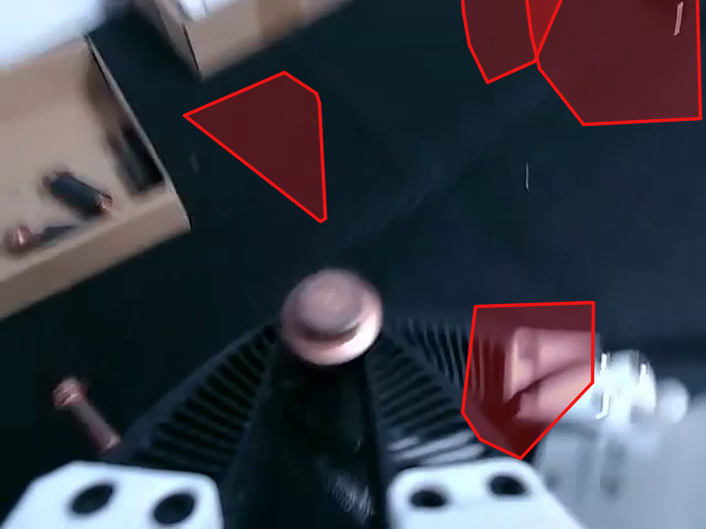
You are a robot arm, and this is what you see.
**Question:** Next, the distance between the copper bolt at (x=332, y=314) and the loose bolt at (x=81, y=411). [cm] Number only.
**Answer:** 24

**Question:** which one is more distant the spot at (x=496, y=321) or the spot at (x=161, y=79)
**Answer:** spot at (x=161, y=79)

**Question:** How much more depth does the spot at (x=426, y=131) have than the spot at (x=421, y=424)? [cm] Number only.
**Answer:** 29

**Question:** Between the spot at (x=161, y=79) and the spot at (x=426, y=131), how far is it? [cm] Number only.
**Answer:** 21

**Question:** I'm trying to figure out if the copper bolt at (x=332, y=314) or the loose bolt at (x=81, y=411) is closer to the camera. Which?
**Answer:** copper bolt

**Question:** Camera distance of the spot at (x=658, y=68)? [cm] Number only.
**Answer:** 41

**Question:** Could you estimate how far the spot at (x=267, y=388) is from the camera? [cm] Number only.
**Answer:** 10

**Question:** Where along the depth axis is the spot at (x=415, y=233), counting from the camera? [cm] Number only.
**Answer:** 34

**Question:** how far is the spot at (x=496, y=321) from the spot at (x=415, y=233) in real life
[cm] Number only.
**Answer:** 8

